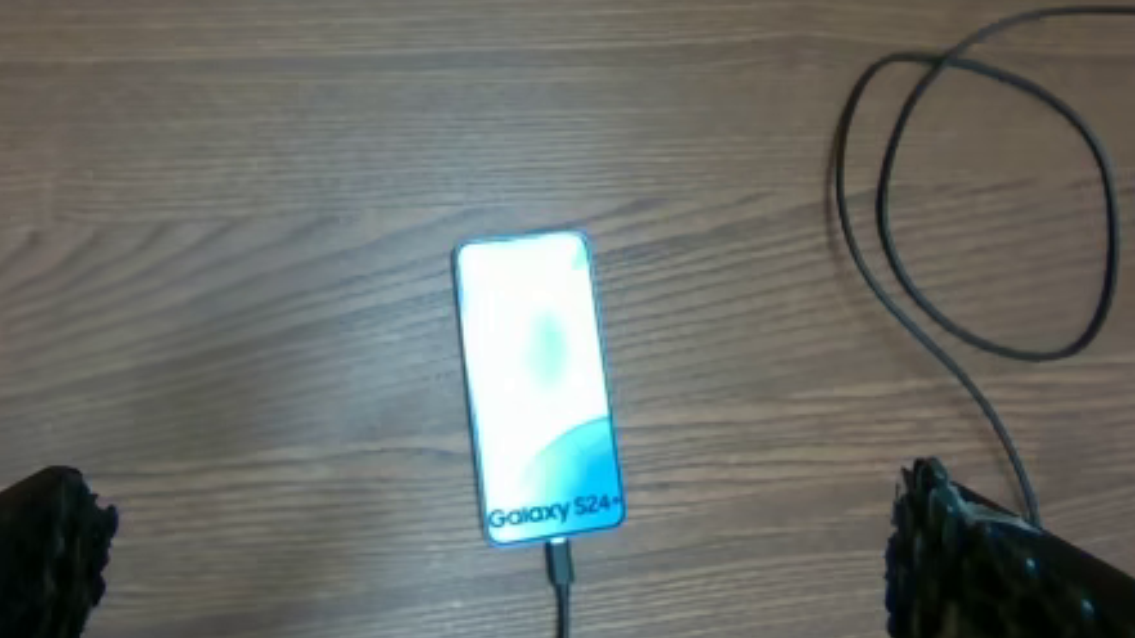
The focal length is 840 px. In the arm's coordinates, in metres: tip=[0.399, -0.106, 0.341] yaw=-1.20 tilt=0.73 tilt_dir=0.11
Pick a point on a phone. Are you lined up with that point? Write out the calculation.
Phone: at (523, 279)
Going straight down, the gripper lands at: (348, 448)
Gap right in the picture ≈ 0.087 m
Gap up in the picture ≈ 0.089 m
Picture right, in the arm's axes = (cos(yaw), sin(yaw)) = (cos(-1.20), sin(-1.20)) = (0.362, -0.932)
Picture up, in the arm's axes = (-sin(yaw), cos(yaw)) = (0.932, 0.362)
Move = gap right * picture right + gap up * picture up = 0.087 * (0.362, -0.932) + 0.089 * (0.932, 0.362) = (0.114, -0.049) m
Target = tip + move = (0.399, -0.106) + (0.114, -0.049) = (0.513, -0.155) m
Length of the move = sqrt(0.114^2 + (-0.049)^2) = 0.124 m
Lined up (within 0.02 m)? 0.124 >= 0.02, so no
